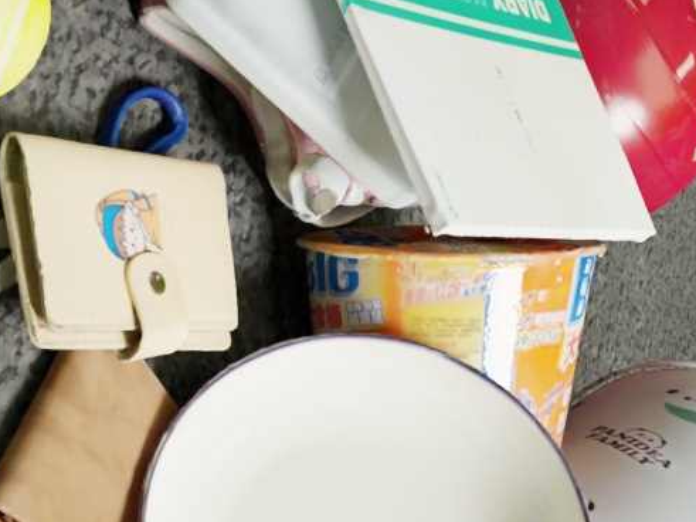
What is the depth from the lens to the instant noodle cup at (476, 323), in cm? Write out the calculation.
Edge pixels: (297, 243), (603, 245)
Real span across the view ≈ 15.4 cm
Apparent span = √((603 - 297)² + (245 - 243)²) = 306 px
Focal length ≈ 1300 px
Distance = focal length × real span / apparent span = 1300 × 15.4 / 306 = 65.4 cm
